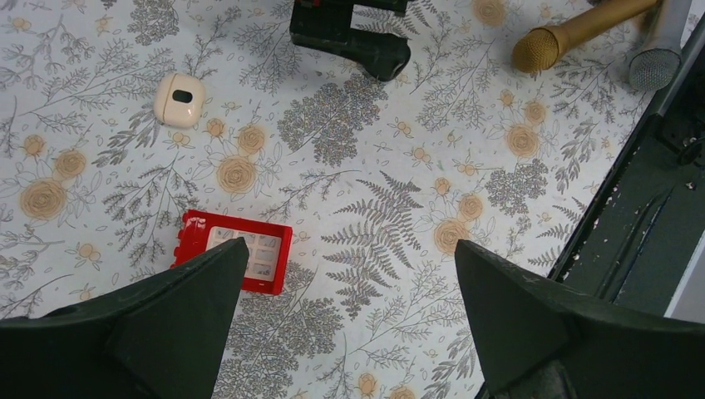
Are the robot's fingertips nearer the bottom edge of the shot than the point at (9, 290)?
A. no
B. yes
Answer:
A
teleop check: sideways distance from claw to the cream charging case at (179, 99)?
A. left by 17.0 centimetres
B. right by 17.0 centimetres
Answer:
A
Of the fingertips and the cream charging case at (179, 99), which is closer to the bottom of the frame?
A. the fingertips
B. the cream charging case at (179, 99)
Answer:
A
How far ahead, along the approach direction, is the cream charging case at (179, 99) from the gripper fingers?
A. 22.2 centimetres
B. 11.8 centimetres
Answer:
A
